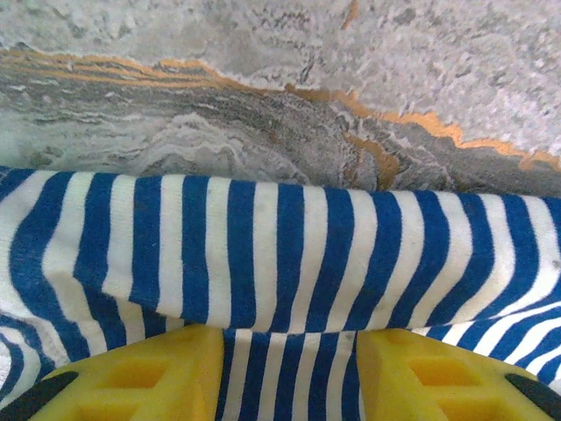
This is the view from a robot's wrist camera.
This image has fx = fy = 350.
camera to the surface at [68, 346] distance pls
Round it.
Answer: 3 inches.
Quick one: depth of the surface at [260, 103]? Round it.
Answer: 3 inches.
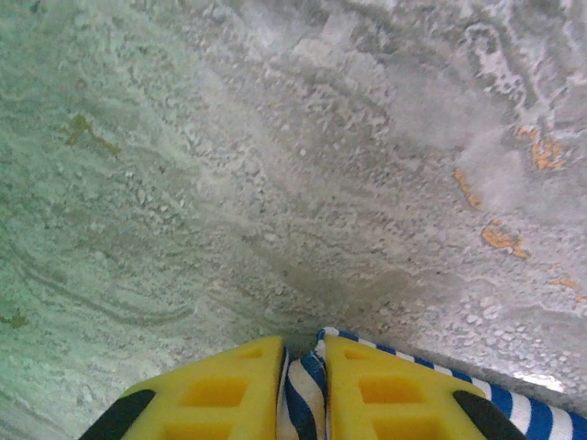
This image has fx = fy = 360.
camera to the surface at [337, 379] distance pls
Round it.
Answer: 3 inches.
Quick one: depth of the surface at [519, 156]? Round it.
Answer: 3 inches.
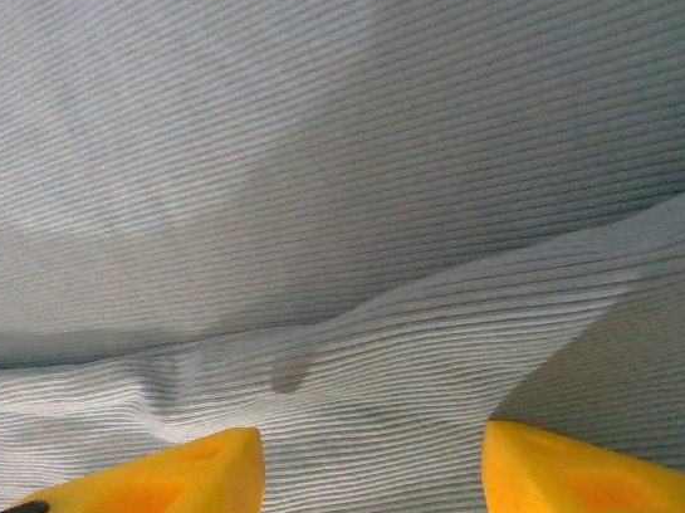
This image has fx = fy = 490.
camera to the surface at [512, 151] distance pls
Round it.
Answer: 3 inches.
Quick one: depth of the surface at [567, 219]? Round it.
Answer: 3 inches.
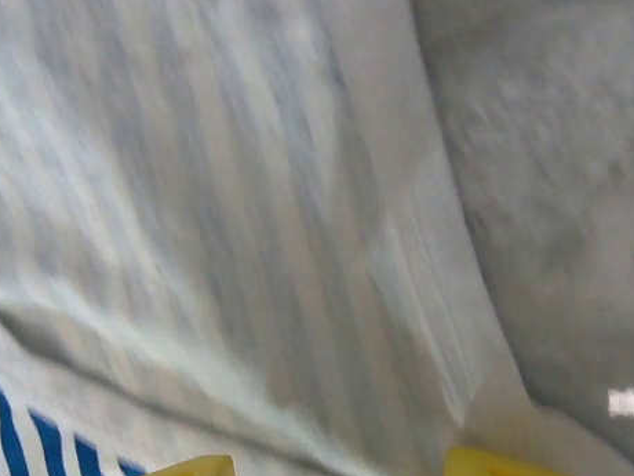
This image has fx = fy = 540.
camera to the surface at [477, 318] distance pls
Round it.
Answer: 3 inches.
Quick one: depth of the surface at [274, 42]? Round it.
Answer: 3 inches.
